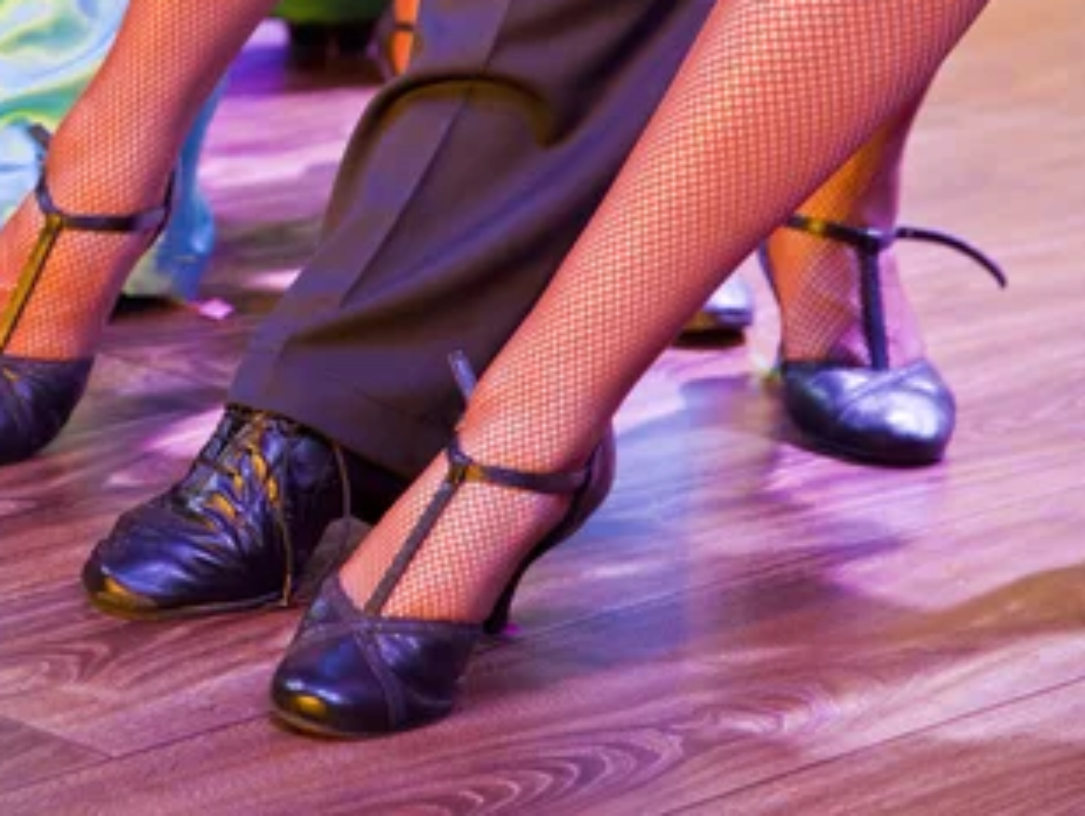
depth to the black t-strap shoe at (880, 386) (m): 2.93
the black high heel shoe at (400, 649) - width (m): 0.08
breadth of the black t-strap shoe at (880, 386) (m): 0.09
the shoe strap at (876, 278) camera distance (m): 2.99
